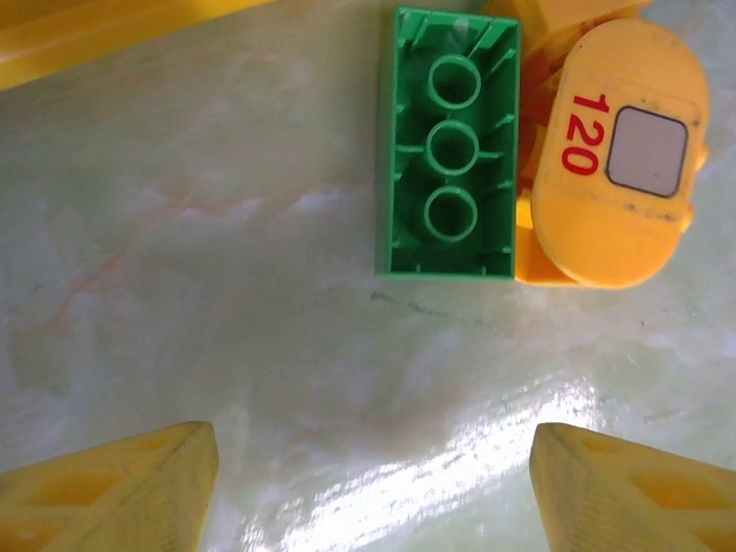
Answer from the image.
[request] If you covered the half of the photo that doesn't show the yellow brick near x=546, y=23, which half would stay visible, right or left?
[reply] Right
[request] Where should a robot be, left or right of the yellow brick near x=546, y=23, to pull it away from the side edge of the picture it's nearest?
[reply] Left
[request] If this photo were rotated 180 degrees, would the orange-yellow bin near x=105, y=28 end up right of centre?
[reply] Yes
